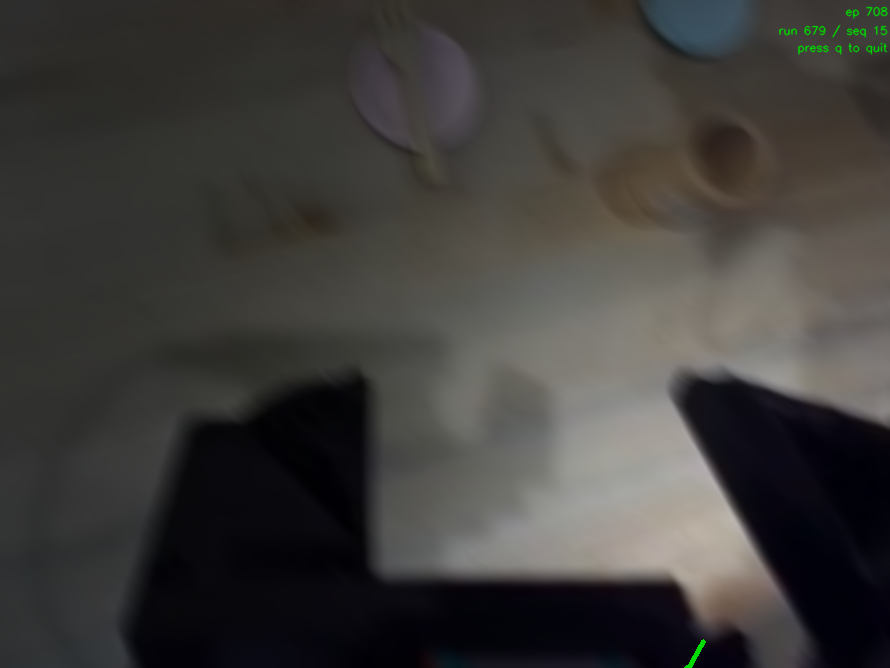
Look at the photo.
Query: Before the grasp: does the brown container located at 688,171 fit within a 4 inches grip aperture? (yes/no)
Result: yes
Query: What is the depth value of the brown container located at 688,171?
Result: about 15.7 inches
